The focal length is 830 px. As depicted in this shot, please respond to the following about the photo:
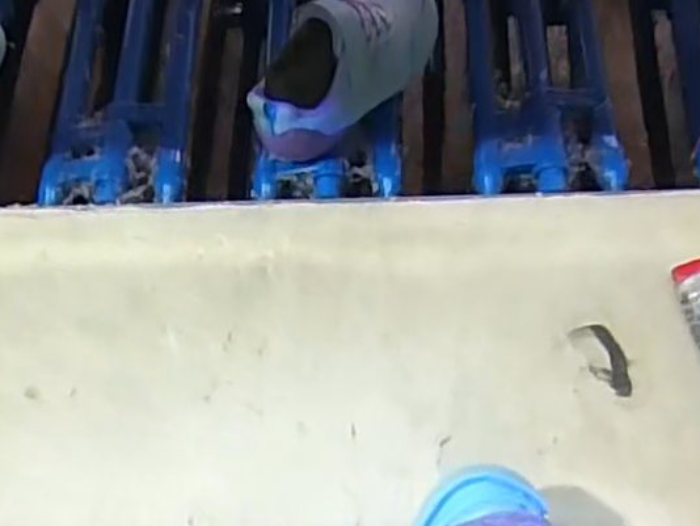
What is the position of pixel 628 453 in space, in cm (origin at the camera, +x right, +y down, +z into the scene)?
(12.6, 8.6, 37.4)

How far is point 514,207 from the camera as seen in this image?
436 mm

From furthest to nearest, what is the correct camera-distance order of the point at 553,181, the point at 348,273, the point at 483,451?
the point at 553,181, the point at 348,273, the point at 483,451

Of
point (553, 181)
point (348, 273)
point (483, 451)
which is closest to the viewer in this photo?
point (483, 451)

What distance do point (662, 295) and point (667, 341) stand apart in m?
0.023

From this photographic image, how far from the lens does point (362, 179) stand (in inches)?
20.94

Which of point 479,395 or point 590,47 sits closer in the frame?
point 479,395

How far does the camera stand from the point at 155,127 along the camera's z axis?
1.808 feet

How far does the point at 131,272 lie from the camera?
432 mm

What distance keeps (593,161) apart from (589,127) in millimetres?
25

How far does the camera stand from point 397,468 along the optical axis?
382 millimetres

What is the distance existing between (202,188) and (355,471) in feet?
1.427

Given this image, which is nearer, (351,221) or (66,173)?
(351,221)

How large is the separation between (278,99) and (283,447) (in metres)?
0.203

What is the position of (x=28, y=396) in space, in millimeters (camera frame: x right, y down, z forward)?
(-157, 65, 409)

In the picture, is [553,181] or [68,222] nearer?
[68,222]

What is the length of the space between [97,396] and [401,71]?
0.271m

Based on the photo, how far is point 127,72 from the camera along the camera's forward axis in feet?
1.905

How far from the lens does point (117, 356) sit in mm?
416

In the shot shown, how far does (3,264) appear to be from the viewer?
441 millimetres

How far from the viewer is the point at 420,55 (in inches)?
21.09

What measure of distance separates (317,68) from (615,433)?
0.264 m

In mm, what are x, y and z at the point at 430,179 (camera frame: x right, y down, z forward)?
(73, -76, 758)
